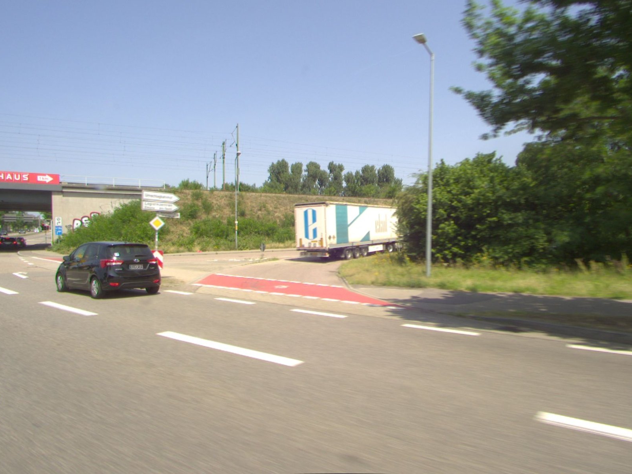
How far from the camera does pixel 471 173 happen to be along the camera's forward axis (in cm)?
1776

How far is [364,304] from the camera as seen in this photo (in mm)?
10568

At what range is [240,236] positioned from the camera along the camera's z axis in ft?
135

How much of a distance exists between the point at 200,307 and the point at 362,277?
28.5ft

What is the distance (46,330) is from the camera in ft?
23.6

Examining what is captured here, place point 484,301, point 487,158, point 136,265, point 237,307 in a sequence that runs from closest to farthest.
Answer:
1. point 237,307
2. point 484,301
3. point 136,265
4. point 487,158

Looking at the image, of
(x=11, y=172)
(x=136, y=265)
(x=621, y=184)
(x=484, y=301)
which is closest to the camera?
(x=484, y=301)

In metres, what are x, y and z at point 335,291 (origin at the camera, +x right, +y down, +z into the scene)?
(0.70, 1.83, 13.60)

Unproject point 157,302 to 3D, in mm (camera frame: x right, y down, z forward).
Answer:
(-4104, 1654, 10364)

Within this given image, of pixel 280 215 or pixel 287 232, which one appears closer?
pixel 287 232

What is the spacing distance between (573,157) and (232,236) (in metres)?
30.9

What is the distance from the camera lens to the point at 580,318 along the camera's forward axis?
757 centimetres

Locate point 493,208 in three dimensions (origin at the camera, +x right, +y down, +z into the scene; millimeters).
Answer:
(8060, -1246, 17168)

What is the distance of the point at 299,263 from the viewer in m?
26.1

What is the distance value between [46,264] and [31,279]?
1031cm

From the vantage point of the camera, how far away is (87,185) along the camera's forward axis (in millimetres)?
43908

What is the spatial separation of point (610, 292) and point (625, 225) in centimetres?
538

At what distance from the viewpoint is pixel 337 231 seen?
88.1 feet

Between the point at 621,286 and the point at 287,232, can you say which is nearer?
the point at 621,286

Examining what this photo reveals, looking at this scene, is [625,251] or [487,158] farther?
[487,158]

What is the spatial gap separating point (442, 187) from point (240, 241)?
23.4 metres

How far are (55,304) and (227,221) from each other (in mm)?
33253

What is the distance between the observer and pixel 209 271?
2031 cm
